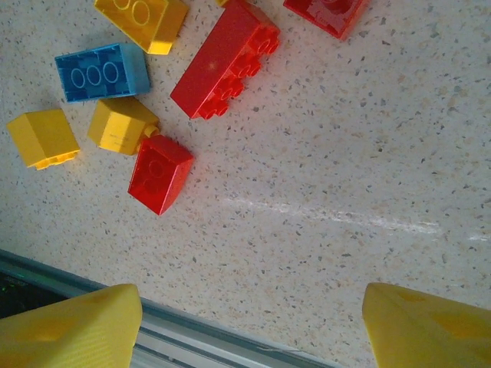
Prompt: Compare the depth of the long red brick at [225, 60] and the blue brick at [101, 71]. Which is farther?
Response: The blue brick, I'd say.

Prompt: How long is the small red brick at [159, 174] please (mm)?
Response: Approximately 52 mm.

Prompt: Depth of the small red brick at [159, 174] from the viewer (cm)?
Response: 20.8 cm.

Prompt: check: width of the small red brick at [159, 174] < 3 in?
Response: Yes

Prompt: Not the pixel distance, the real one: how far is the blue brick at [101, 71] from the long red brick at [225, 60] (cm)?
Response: I'd say 10.0 cm.

